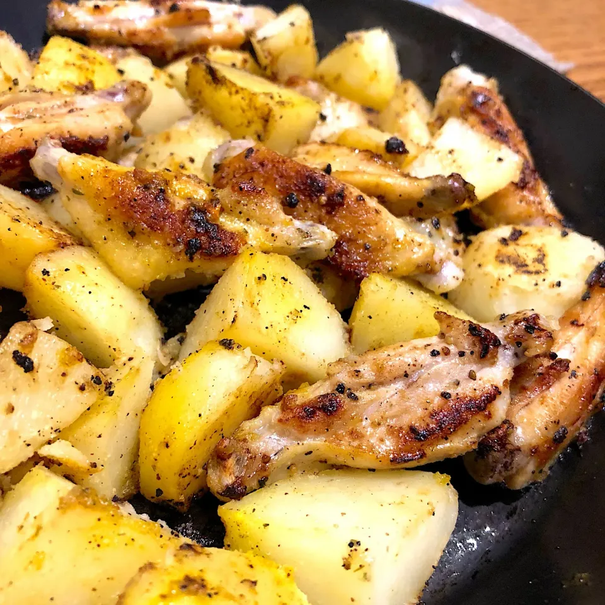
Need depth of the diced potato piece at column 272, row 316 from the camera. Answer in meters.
0.211 meters
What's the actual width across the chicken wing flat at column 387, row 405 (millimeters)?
28 millimeters
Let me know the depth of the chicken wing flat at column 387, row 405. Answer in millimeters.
207 millimeters
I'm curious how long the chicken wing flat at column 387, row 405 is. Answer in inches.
3.3 inches
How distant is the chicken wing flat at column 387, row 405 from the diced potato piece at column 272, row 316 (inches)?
1.3 inches
